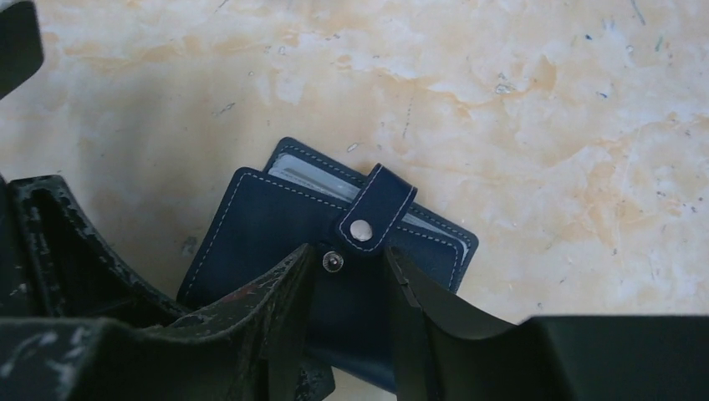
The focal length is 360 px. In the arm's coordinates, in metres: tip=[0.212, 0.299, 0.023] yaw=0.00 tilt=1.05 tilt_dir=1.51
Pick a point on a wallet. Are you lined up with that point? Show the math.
Wallet: at (296, 204)
Going straight down, the gripper lands at: (344, 253)
Gap right in the image ≈ -0.020 m
Gap up in the image ≈ 0.020 m
Image right, in the arm's axes = (cos(yaw), sin(yaw)) = (cos(0.00), sin(0.00)) = (1.000, 0.000)
Image up, in the arm's axes = (-sin(yaw), cos(yaw)) = (0.000, 1.000)
Move = gap right · image right + gap up · image up = -0.020 · (1.000, 0.000) + 0.020 · (0.000, 1.000) = (-0.020, 0.020) m
New position = tip + move = (0.212, 0.299) + (-0.020, 0.020) = (0.192, 0.319) m
Length of the move = √((-0.020)² + 0.020²) = 0.028 m
Lined up (within 0.02 m)? 0.028 ≥ 0.02, so no
